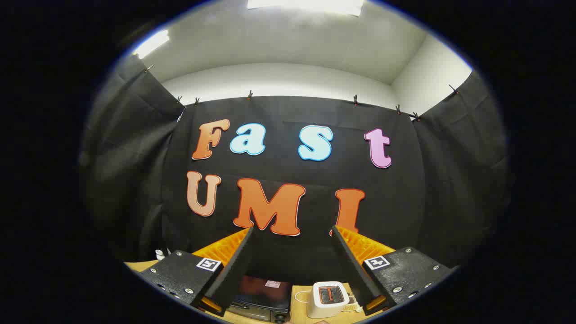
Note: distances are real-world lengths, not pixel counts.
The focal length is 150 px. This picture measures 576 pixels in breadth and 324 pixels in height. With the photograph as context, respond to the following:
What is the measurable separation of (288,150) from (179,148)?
2.714 ft

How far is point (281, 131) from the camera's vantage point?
77.1 centimetres

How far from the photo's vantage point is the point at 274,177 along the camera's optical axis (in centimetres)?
70.7

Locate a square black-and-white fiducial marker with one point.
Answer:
(209,264)

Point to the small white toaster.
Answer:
(329, 298)

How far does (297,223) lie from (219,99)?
111.8 cm

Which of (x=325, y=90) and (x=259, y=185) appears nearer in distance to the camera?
(x=259, y=185)

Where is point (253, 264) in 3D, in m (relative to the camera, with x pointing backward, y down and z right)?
(-0.591, 0.581, -0.206)

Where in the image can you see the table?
(300, 306)

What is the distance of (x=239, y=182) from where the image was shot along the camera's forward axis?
71.9 cm

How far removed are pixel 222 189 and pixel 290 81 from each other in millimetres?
1820

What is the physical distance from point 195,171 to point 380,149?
3.575ft

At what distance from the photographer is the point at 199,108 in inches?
37.17

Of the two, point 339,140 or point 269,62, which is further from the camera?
point 269,62

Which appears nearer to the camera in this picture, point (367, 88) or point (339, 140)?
point (339, 140)

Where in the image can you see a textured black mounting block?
(180, 272)

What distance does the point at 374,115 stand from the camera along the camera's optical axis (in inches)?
29.45

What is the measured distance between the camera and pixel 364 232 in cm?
58.9

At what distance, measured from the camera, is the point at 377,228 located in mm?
583

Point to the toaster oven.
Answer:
(261, 297)

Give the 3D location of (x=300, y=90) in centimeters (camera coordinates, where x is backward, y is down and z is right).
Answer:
(-166.2, -115.3, 10.8)

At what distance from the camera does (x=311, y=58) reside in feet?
5.356
